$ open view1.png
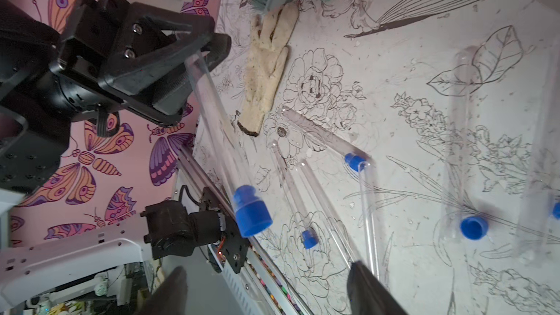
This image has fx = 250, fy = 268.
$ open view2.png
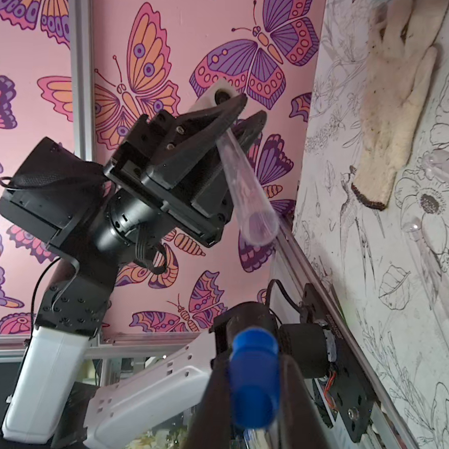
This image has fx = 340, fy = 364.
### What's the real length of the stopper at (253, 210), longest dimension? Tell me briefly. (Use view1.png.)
23 millimetres, roughly.

